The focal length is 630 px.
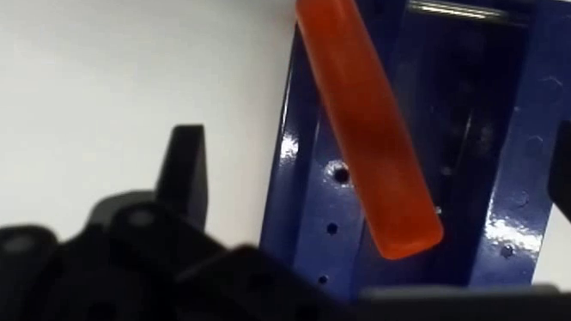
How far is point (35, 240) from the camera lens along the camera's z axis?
100 millimetres

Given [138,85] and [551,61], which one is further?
[138,85]

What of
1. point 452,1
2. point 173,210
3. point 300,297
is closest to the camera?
point 300,297

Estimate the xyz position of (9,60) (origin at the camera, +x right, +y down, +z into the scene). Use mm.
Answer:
(-148, -54, 338)

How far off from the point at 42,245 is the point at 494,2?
10.31 inches

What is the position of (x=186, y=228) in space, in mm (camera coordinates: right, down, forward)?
(-17, 11, 107)

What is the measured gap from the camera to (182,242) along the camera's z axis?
0.340 feet

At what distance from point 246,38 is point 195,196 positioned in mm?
212

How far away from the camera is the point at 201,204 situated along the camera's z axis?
0.14 m

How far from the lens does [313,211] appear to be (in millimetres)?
276

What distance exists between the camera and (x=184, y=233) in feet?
0.35

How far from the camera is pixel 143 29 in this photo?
0.33m

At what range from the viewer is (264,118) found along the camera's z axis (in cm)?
33.4

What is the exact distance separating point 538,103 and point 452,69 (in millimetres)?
59

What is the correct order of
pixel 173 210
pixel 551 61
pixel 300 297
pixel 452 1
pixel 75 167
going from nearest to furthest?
pixel 300 297, pixel 173 210, pixel 551 61, pixel 452 1, pixel 75 167

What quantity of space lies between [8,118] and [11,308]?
0.937 feet

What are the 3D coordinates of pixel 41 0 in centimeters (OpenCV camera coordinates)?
(-12.9, -8.5, 33.1)

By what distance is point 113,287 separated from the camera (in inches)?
3.75

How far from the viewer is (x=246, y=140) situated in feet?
1.10

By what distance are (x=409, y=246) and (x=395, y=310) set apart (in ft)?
0.34

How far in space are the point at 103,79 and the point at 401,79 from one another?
15.7 cm

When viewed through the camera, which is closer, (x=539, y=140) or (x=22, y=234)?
(x=22, y=234)
